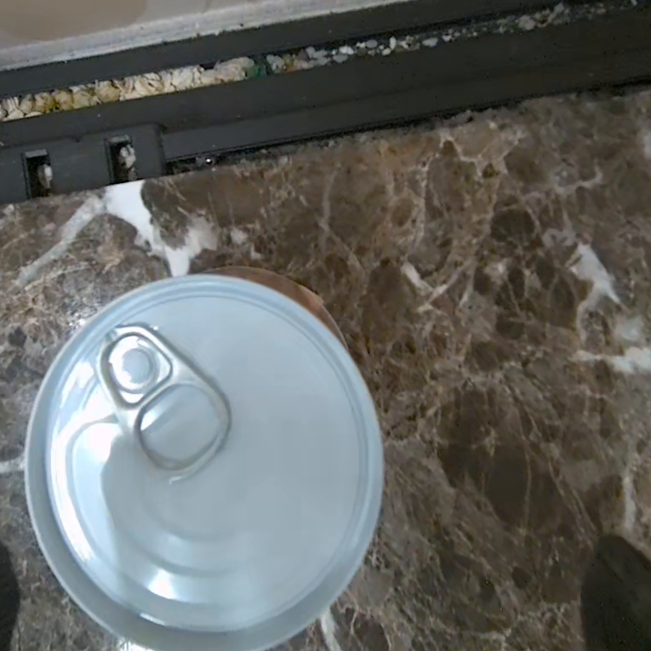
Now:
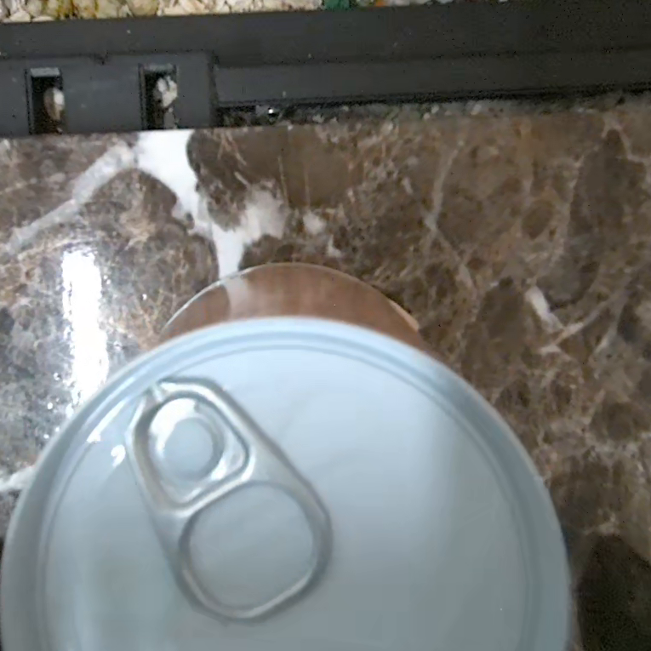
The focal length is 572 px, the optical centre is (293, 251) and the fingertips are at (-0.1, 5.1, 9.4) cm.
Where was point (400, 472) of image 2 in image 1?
[271, 369]
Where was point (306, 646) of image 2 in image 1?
[222, 486]
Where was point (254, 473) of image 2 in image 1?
[177, 378]
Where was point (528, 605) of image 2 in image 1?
[360, 440]
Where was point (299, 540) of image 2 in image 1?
[210, 418]
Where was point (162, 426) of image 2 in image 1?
[117, 356]
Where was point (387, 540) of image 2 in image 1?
[267, 411]
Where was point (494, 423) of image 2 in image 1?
[322, 329]
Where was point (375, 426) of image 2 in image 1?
[253, 342]
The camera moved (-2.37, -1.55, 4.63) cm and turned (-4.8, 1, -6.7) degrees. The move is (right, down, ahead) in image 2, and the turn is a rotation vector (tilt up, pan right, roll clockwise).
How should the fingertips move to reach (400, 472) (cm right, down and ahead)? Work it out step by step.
Match in image 1: (271, 369)
Lens distortion: small
With the camera's turn undone = (271, 369) rotated by (4.8, -1, 6.7) degrees = (251, 316)
Parallax in y = 316 - 472 = -156 px
Pixels from centre = 316 - 251 = 65 px
Depth = (focal length · move down - pixels from centre · move ahead) / parallax = (572 · (-1.55) - 65 · 4.63) / (-156) = (-886.6 - 300.95) / (-156) = -1187.55 / (-156) = 7.6 cm
Right of the camera = (x - centre x) · depth / focal length = (400 - 293) · 7.6 / 572 = 1.4 cm
Down from the camera = (y - centre y) · depth / focal length = (472 - 251) · 7.6 / 572 = 2.9 cm
Offset = (right, down, depth) - fingertips = (1.4, 2.9, 7.6) - (-0.1, 5.1, 9.4) = (1.5, -2.2, -1.8) cm
If I closed now, would that point be between the fingertips? no
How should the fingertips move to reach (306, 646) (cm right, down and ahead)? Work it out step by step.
Match in image 1: (222, 486)
Lens distortion: small
With the camera's turn undone = (222, 486) rotated by (4.8, -1, 6.7) degrees = (191, 422)
Parallax in y = 422 - 646 = -224 px
Pixels from centre = 422 - 251 = 171 px
Depth = (focal length · move down - pixels from centre · move ahead) / parallax = (572 · (-1.55) - 171 · 4.63) / (-224) = (-886.6 - 791.73) / (-224) = -1678.33 / (-224) = 7.5 cm
Right of the camera ≈ 0.2 cm
Down from the camera ≈ 4.8 cm
Offset = (right, down, depth) - fingertips = (0.2, 4.8, 7.5) - (-0.1, 5.1, 9.4) = (0.3, -0.3, -1.9) cm
If I closed now, would that point be between the fingertips? maybe
